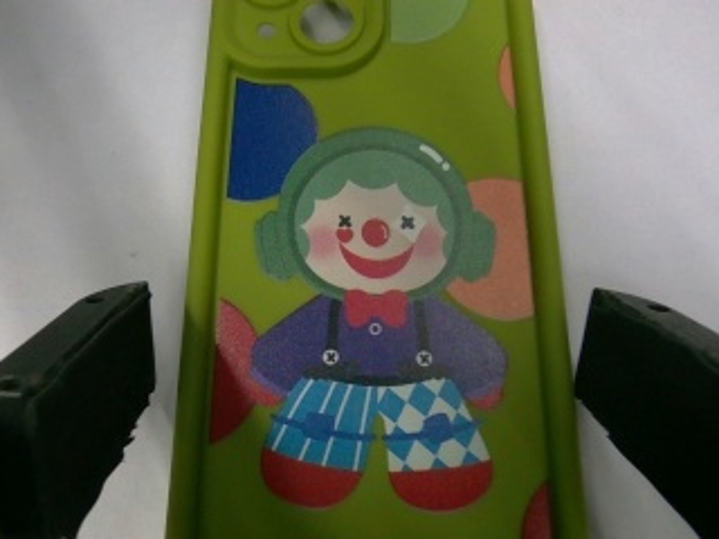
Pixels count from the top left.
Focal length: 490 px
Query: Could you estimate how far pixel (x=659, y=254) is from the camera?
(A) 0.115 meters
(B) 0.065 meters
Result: (A)
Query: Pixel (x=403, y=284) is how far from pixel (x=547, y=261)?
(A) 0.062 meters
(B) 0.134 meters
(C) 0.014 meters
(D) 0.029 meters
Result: (D)
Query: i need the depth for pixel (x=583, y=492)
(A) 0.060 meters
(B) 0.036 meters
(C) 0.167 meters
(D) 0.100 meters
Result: (D)
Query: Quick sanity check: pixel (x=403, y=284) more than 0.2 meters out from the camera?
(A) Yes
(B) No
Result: (B)
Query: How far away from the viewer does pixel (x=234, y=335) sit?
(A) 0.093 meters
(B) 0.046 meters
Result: (A)
